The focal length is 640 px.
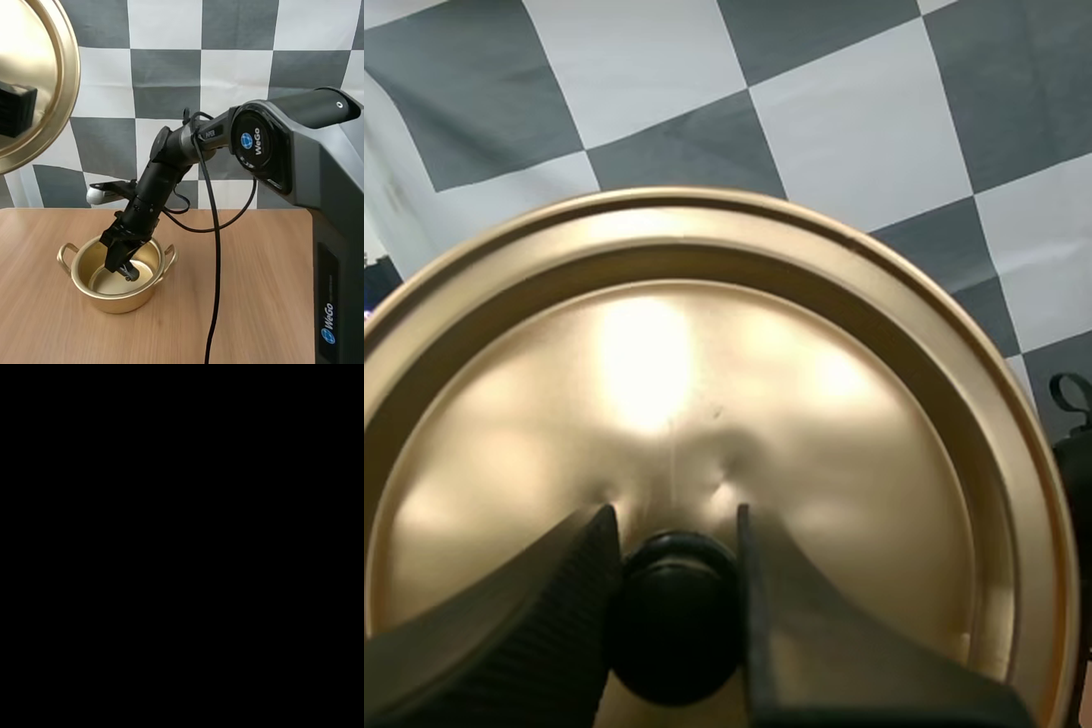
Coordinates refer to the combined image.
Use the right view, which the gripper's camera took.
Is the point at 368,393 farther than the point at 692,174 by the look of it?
No

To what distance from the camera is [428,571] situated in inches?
5.86

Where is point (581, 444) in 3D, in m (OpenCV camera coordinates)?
(-0.034, 0.019, 0.152)

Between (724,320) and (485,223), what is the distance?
1.745 ft

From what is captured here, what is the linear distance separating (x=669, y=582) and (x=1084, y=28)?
57.9cm

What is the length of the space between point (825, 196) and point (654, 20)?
214 millimetres

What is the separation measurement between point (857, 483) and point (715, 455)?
35mm

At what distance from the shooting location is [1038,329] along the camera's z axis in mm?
585

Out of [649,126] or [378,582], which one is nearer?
[378,582]

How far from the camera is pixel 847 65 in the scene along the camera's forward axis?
0.55 meters

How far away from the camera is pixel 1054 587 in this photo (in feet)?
0.47

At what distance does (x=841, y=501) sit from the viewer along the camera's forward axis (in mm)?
152

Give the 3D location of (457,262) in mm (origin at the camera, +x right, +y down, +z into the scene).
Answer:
(-63, -24, 151)

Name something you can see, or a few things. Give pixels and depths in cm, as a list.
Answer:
- lid (656,421): 15.3 cm

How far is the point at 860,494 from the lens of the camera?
153 millimetres

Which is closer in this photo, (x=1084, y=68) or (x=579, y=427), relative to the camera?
(x=579, y=427)

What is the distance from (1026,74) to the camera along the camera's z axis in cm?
52.3

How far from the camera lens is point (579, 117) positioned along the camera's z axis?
1.920 ft
